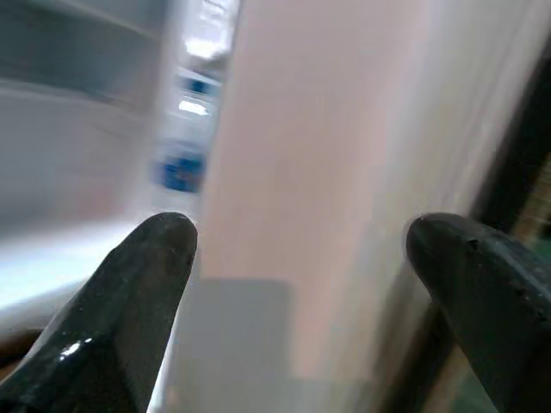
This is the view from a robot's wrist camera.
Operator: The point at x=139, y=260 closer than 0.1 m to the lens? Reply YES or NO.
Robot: YES
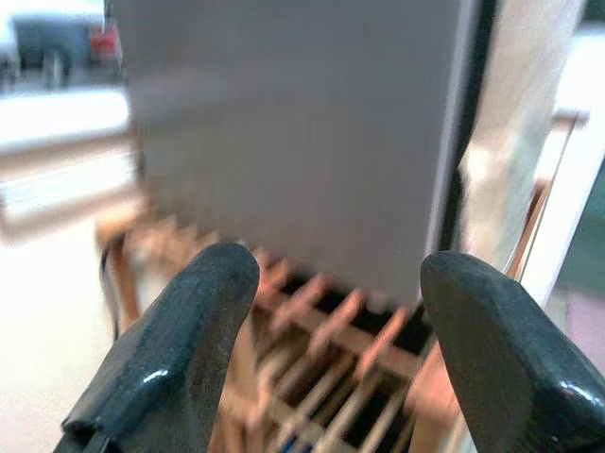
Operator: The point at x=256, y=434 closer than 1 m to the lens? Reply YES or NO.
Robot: YES
